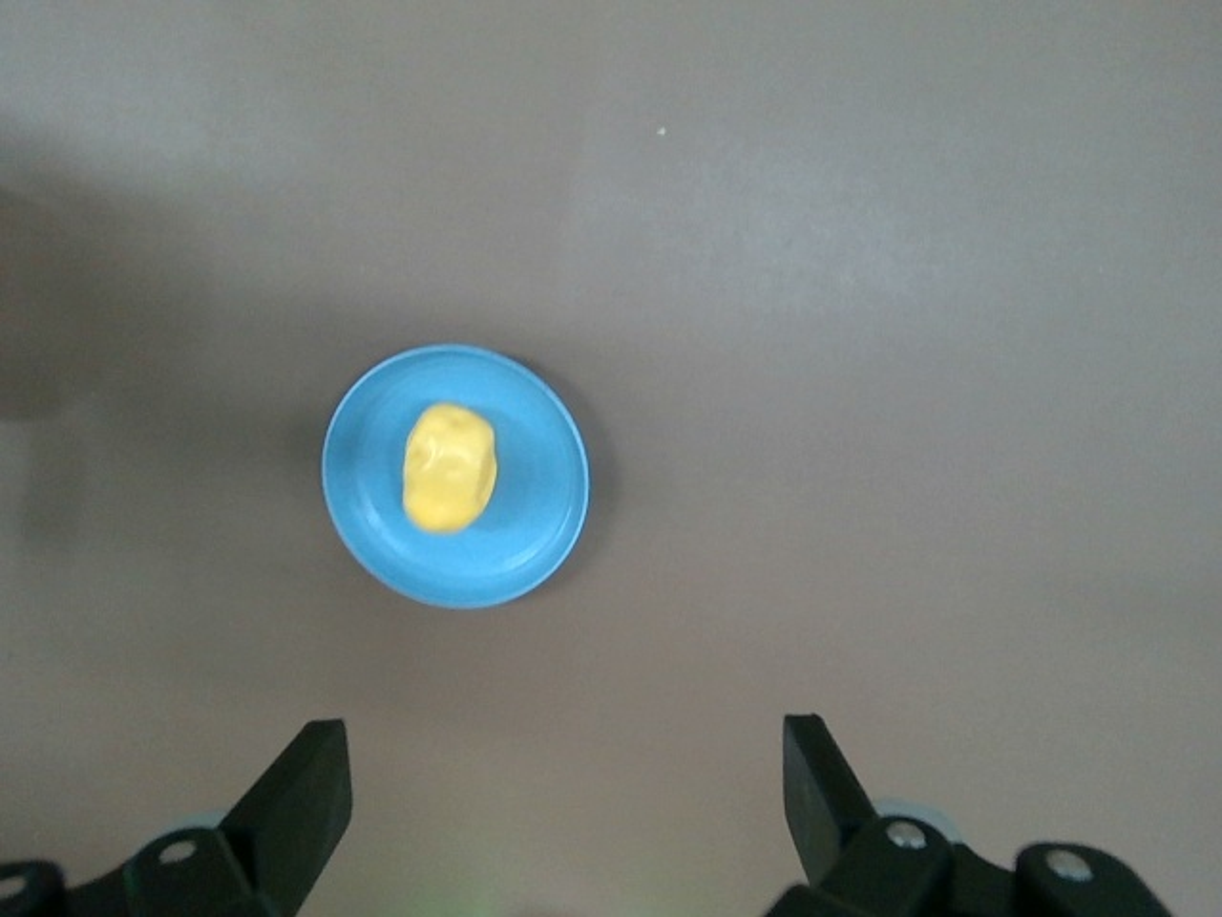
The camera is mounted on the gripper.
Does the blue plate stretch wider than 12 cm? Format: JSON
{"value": true}
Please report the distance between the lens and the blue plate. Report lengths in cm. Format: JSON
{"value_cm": 57.0}
